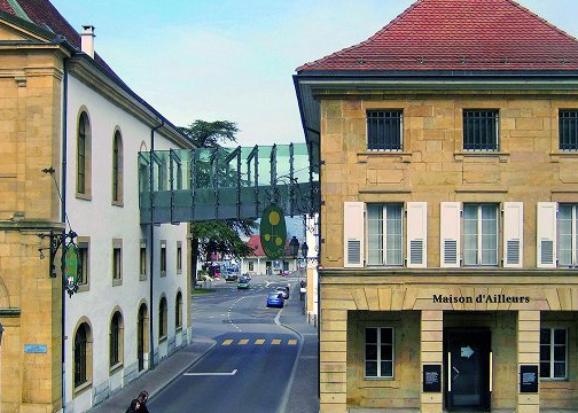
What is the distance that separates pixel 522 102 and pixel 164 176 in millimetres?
16330

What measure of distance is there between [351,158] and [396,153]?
127cm

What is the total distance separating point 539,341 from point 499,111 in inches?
260

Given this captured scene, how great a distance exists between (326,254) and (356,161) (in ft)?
8.96

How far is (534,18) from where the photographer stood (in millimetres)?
24564

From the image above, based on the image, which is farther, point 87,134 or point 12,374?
point 87,134

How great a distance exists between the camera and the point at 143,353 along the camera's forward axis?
33886 millimetres

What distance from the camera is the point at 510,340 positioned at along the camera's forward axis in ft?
76.8

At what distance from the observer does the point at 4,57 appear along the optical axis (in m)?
22.5

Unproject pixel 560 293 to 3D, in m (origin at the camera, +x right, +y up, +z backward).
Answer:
(7.52, -2.40, -22.20)

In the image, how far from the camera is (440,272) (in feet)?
72.6

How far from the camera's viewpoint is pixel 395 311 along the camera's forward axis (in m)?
23.3

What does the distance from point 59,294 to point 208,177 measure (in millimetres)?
10000

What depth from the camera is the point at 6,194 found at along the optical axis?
22.4 metres

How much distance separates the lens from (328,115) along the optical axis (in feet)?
74.1

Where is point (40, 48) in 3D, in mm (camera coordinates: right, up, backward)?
(-6899, 4383, -22334)

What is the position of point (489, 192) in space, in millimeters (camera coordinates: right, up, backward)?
(5613, 402, -22457)

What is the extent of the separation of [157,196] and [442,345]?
50.6 ft

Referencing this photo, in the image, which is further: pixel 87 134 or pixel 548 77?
pixel 87 134

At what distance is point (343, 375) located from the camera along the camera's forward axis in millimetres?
22009
